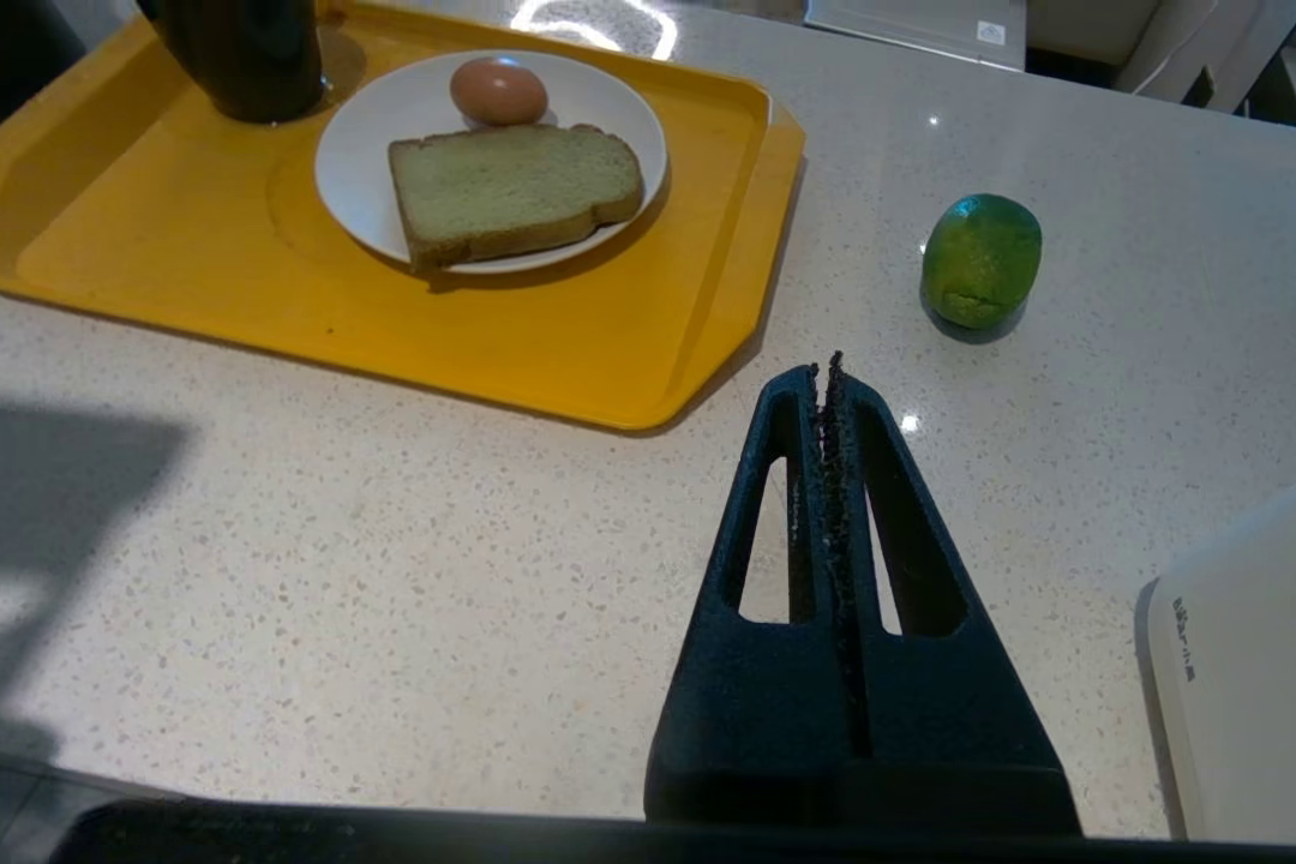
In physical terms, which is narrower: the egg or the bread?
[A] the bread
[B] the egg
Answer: B
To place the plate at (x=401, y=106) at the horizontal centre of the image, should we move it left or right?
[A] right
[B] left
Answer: A
